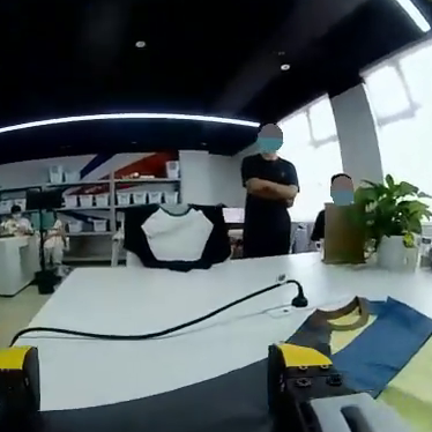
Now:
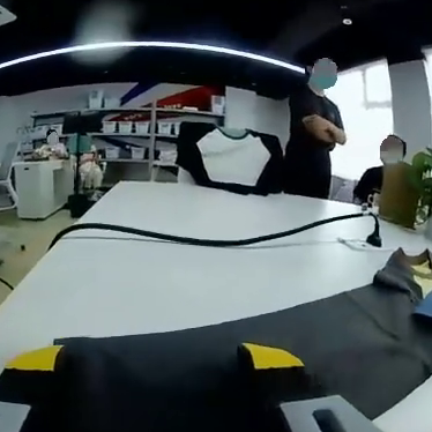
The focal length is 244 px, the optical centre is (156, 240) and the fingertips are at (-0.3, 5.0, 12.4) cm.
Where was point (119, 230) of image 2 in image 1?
[64, 332]
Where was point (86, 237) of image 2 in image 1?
[39, 337]
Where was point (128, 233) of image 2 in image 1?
[71, 335]
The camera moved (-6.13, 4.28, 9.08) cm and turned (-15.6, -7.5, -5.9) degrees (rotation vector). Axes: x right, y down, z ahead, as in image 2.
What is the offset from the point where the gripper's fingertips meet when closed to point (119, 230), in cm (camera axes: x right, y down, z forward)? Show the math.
Same point in image 1: (64, 332)
Lens distortion: too large to triangulate
Depth by eye ≈ 28.9 cm
Right of the camera = (x - centre x) × depth / focal length = (119 - 156) × 28.9 / 244 = -4.4 cm
Down from the camera = (y - centre y) × depth / focal length = (230 - 240) × 28.9 / 244 = -1.2 cm
From the fingertips = (right, down, depth) - fingertips = (-4.4, -1.2, 28.9) - (-0.3, 5.0, 12.4) = (-4.1, -6.2, 16.5) cm
Would closing now pinch that exact spot? no
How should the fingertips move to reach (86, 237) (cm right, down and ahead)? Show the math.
Same point in image 1: (39, 337)
Lens distortion: too large to triangulate
Depth by eye ≈ 29.2 cm
Right of the camera ≈ -8.7 cm
Down from the camera ≈ -0.4 cm
From the fingertips = (right, down, depth) - fingertips = (-8.7, -0.4, 29.2) - (-0.3, 5.0, 12.4) = (-8.4, -5.4, 16.8) cm
Would closing now pinch that exact spot? no
